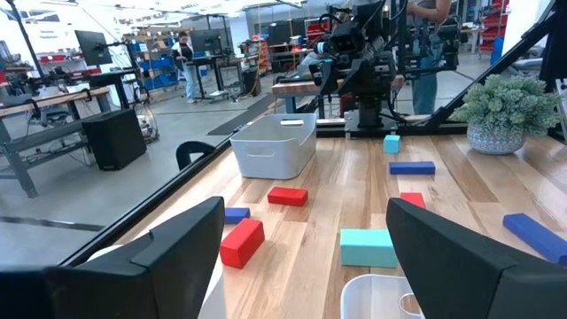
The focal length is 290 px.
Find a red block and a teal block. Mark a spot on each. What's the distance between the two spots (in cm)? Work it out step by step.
Red block: pixel (241, 244), depth ≈ 34.4 cm
Teal block: pixel (367, 247), depth ≈ 31.6 cm
Difference across the image ≈ 14.3 cm
Depth difference = 34.4 - 31.6 = 2.8 cm
Total distance = sqrt(difference across the image^2 + depth difference^2) = sqrt(14.3^2 + 2.8^2) = 14.6 cm
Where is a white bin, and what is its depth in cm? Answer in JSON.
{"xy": [275, 145], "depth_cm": 52.4}
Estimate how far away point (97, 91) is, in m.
3.315
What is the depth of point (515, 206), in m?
0.396
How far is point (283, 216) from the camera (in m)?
0.439
